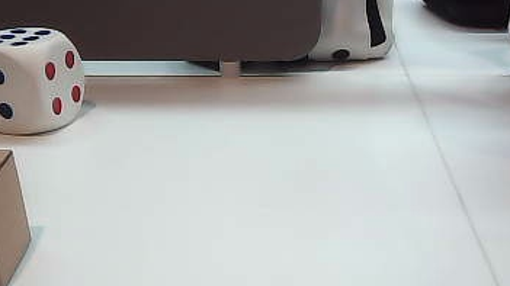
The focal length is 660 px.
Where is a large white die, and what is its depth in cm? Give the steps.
Location: (25, 71)
Edges: (24, 26), (24, 134)
Span in pixels = 134 - 26 = 108 px
Physical span ≈ 10.5 cm
Depth = focal length × physical span / span in pixels = 660 × 10.5 / 108 = 64.2 cm
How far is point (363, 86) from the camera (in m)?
0.715
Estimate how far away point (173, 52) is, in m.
0.741
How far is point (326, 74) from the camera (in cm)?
75.6
